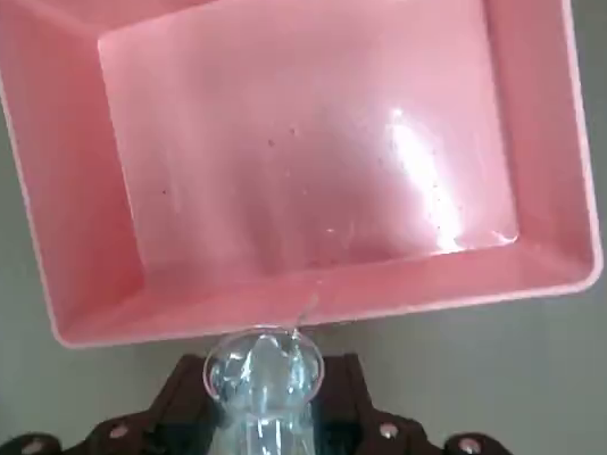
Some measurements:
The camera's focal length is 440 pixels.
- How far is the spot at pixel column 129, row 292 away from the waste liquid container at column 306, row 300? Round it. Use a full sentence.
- Going straight from the spot at pixel column 129, row 292 to the waste liquid container at column 306, row 300 covers 16cm.
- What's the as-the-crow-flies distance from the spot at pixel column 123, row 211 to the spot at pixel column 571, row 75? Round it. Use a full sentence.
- As the crow flies, the spot at pixel column 123, row 211 to the spot at pixel column 571, row 75 is 32cm.
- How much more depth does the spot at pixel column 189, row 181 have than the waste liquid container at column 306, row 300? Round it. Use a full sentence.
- The offset in depth of the spot at pixel column 189, row 181 relative to the waste liquid container at column 306, row 300 is 8cm.
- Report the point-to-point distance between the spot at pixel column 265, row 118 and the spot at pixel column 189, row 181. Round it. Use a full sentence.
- The actual distance between the spot at pixel column 265, row 118 and the spot at pixel column 189, row 181 is close to 8cm.
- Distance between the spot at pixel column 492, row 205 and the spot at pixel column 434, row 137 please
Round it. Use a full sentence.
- Measured point to point, the spot at pixel column 492, row 205 and the spot at pixel column 434, row 137 are 6cm apart.
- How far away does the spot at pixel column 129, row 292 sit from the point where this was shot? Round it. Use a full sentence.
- The spot at pixel column 129, row 292 appears at a camera distance of 35cm.
